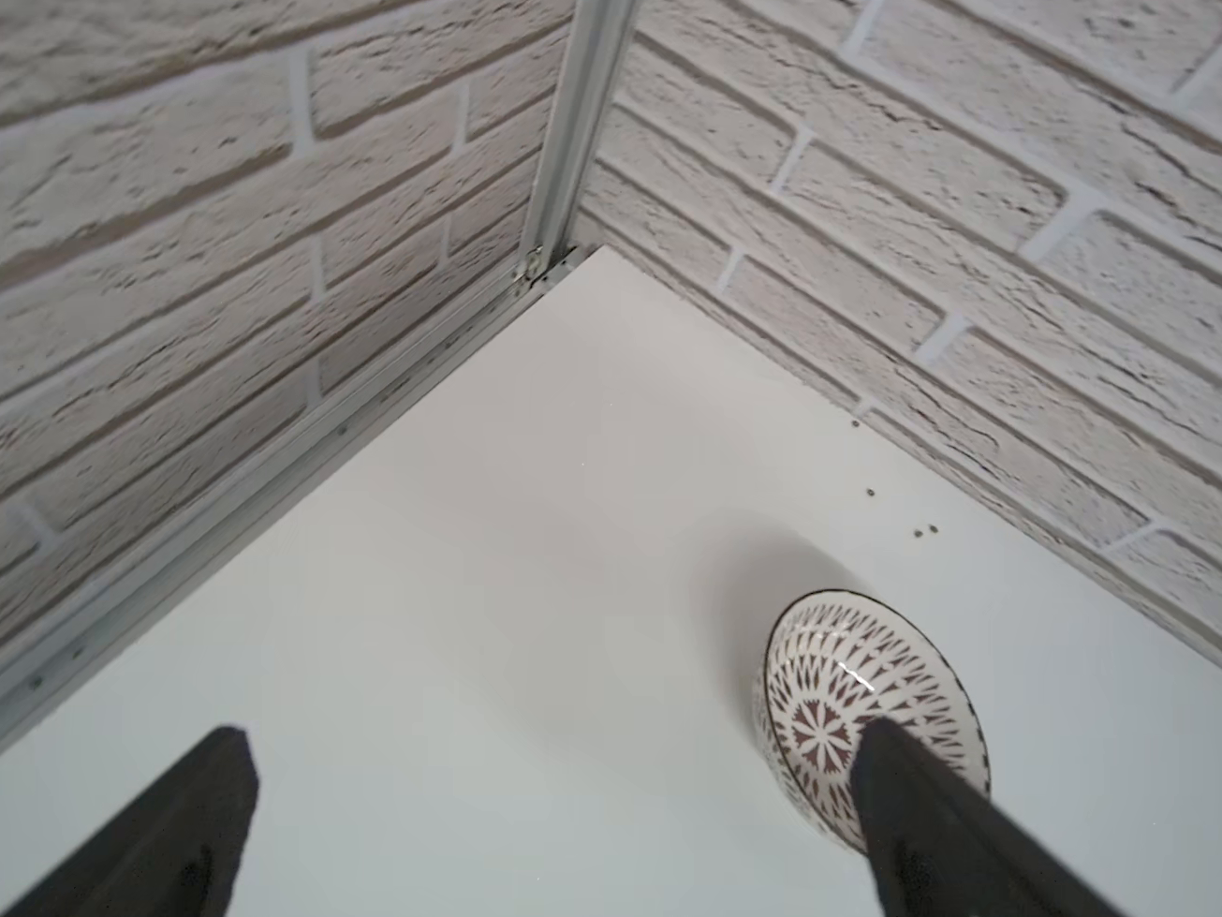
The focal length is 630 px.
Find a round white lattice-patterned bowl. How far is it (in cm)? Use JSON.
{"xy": [851, 666], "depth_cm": 35.1}
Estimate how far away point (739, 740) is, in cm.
32.5
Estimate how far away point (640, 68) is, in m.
0.450
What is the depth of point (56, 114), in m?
0.188
